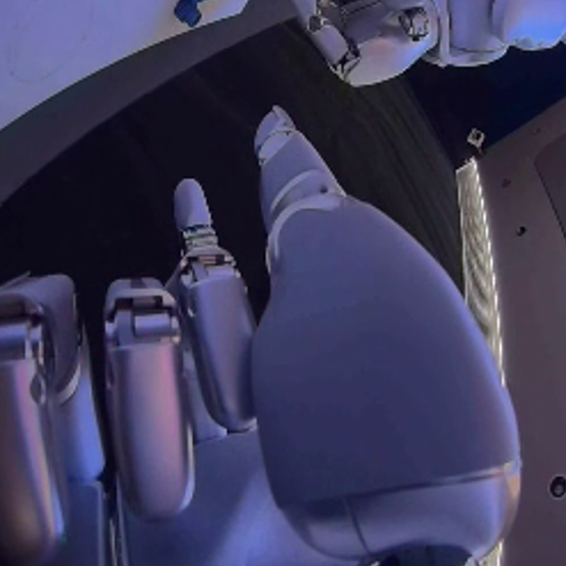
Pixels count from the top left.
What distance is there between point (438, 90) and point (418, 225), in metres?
1.373m.
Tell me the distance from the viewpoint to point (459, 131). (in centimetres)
242.8cm.
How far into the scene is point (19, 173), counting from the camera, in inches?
8.7in.
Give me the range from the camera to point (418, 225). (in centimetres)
160.5cm.
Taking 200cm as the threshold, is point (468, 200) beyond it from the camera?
Yes.
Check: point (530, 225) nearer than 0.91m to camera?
No.
